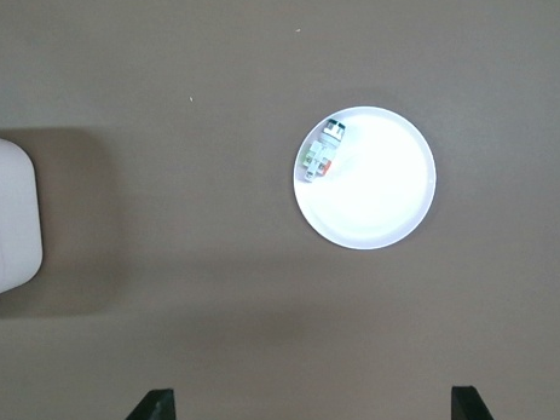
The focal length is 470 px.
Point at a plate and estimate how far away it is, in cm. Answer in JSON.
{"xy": [374, 193], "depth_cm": 62.0}
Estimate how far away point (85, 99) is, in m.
0.623
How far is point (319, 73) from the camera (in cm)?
61.5
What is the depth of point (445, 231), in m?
0.628
